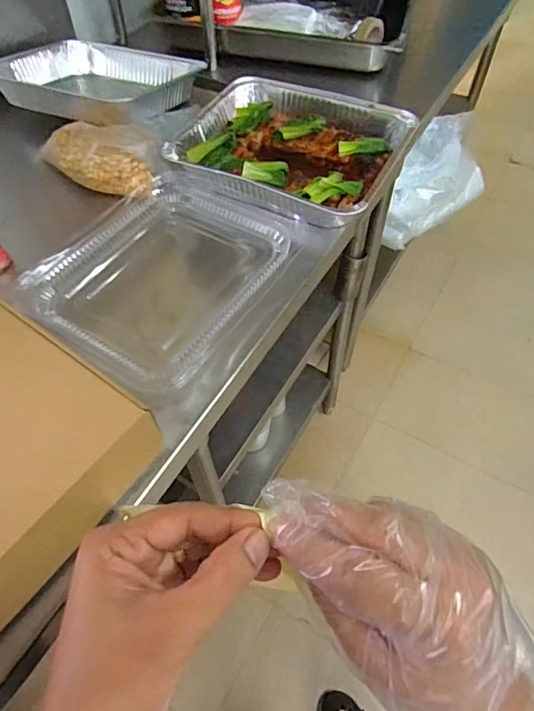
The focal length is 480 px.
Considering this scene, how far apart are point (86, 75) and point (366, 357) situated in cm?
114.5

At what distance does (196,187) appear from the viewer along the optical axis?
724 mm

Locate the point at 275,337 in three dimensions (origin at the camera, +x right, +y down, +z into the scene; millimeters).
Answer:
(10, -22, 611)

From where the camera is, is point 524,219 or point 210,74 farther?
point 524,219

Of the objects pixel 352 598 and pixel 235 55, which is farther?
pixel 235 55

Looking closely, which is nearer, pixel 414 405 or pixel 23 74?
pixel 23 74

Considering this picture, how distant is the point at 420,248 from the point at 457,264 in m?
0.161

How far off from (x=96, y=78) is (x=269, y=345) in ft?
2.513

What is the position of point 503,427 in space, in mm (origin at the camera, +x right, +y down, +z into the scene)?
(742, 228, 1516)

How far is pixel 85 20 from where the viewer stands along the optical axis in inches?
42.66

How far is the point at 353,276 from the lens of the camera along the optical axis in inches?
39.65

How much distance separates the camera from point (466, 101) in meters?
1.662

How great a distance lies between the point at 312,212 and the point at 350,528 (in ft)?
1.756

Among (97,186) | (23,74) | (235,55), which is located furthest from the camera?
(235,55)

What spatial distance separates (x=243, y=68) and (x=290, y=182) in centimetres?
48.2

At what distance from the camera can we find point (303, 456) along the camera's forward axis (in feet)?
4.538

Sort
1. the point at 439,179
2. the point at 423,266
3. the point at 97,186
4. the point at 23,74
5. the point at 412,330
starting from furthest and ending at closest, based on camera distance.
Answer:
the point at 423,266 → the point at 412,330 → the point at 439,179 → the point at 23,74 → the point at 97,186

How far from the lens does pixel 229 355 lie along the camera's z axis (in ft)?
1.842

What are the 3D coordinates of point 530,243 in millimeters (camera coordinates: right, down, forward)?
(1083, -461, 1983)

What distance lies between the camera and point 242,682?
44.43 inches

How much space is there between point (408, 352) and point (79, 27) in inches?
51.79

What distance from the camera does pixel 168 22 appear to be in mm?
1019

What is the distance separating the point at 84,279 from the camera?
2.094 feet
